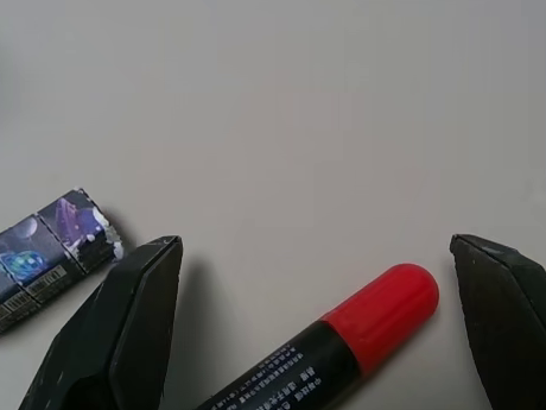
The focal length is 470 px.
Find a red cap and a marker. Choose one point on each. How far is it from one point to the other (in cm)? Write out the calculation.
Red cap: pixel (395, 303), depth: about 11.9 cm
Marker: pixel (344, 345), depth: about 11.1 cm
Difference across the image: about 1.6 cm
Depth difference = 11.9 - 11.1 = 0.8 cm
Distance = sqrt(difference across the image^2 + depth difference^2) = sqrt(1.6^2 + 0.8^2) = 1.8 cm
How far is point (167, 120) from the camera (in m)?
0.15
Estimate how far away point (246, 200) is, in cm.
14.3
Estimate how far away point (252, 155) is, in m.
0.15
